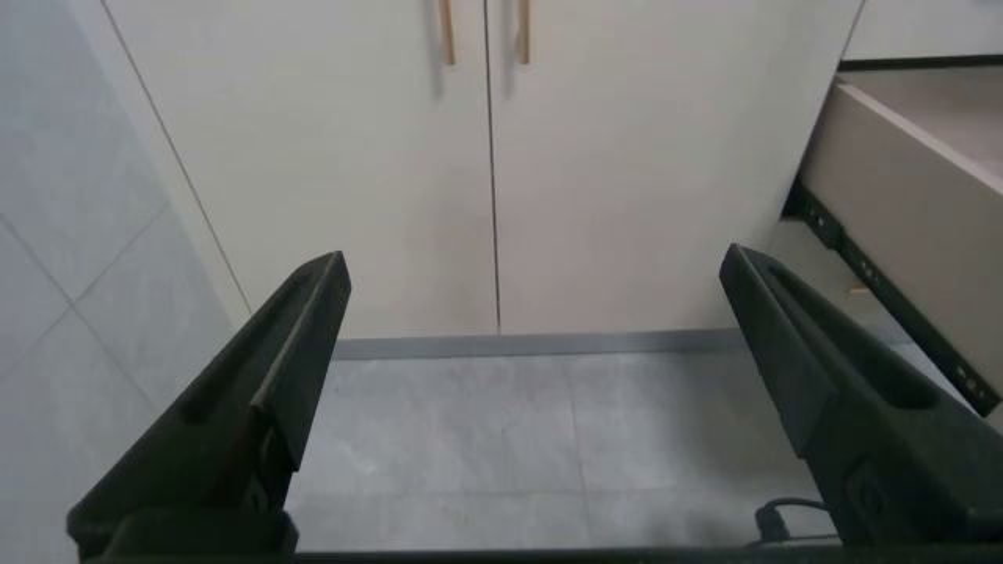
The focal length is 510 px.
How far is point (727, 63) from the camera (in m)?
0.595
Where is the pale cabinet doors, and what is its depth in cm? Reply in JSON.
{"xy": [629, 157], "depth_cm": 67.7}
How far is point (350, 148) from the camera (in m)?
0.663
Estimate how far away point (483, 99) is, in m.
0.622
